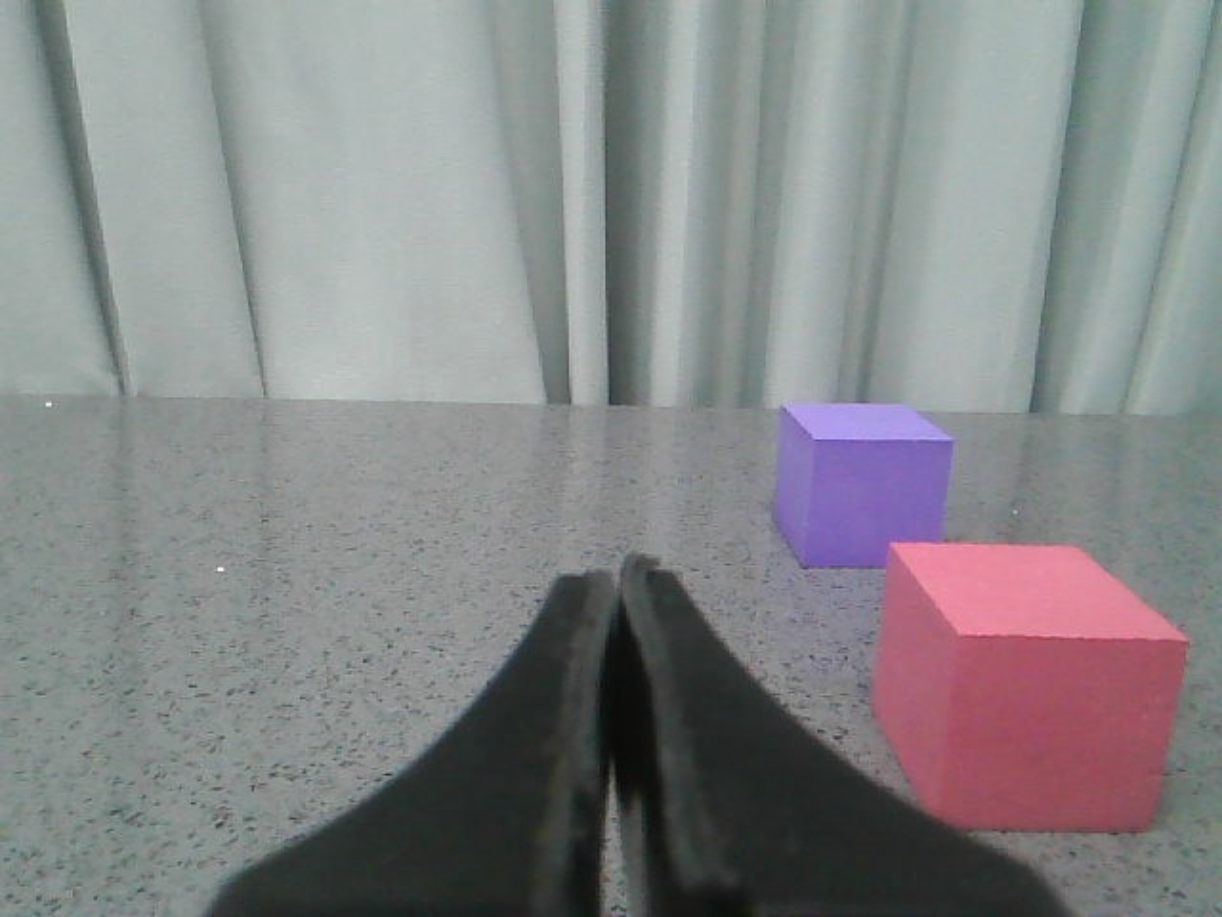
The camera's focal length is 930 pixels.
Would a 15 centimeters slot accommodate the pink-red cube widthwise? Reply YES or NO.
YES
Let me know the depth of the pink-red cube. In centimeters, please.
24.2 centimeters
